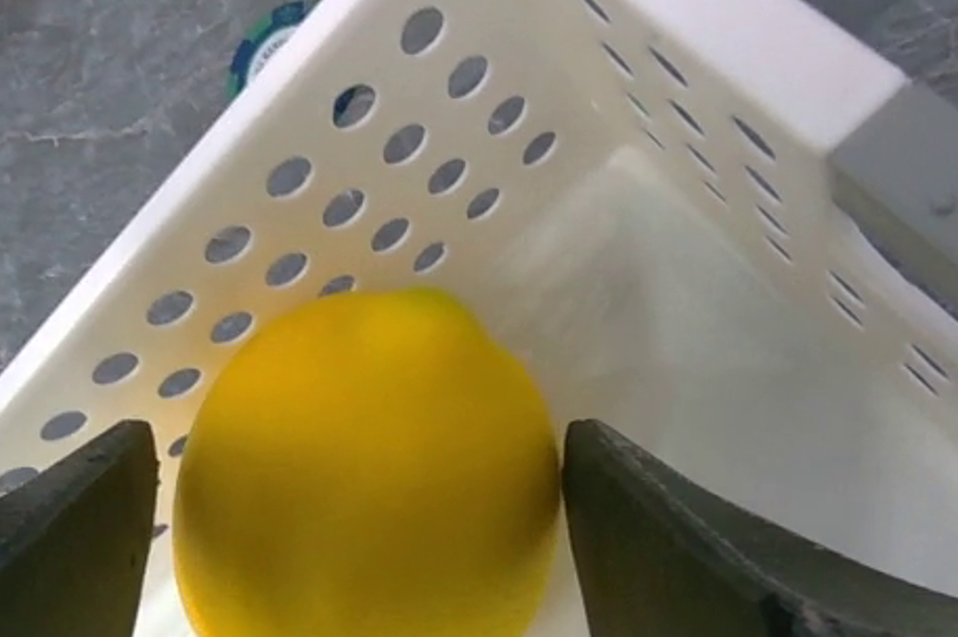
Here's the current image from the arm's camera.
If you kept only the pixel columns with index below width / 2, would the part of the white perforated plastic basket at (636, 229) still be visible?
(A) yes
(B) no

B

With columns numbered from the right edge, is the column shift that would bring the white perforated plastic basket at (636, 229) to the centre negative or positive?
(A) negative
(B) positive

B

